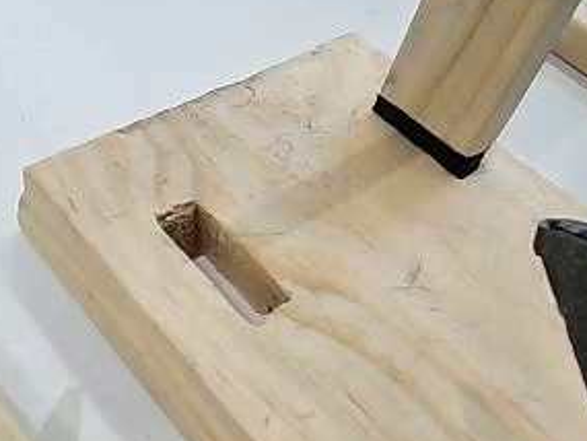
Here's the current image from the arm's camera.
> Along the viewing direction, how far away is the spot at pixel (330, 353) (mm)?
145 mm
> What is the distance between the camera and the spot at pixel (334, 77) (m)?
0.211 m
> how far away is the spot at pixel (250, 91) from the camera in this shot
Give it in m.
0.194 m
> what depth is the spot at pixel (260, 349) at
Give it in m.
0.140 m
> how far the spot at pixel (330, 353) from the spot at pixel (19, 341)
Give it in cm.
7.6 cm
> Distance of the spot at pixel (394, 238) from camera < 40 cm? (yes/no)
yes
